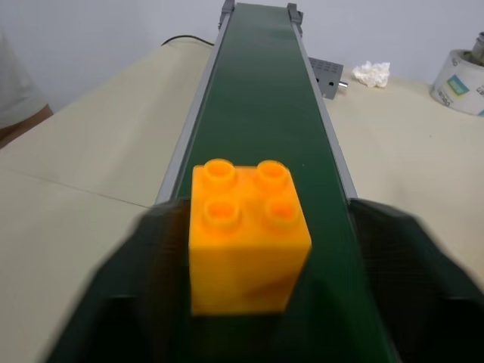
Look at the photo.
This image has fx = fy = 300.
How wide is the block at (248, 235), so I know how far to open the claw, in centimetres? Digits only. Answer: 3.2
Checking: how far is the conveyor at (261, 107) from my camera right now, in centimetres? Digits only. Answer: 19.0
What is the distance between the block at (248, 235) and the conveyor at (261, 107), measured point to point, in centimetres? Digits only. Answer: 12.9
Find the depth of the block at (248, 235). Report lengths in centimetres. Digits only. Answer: 7.8
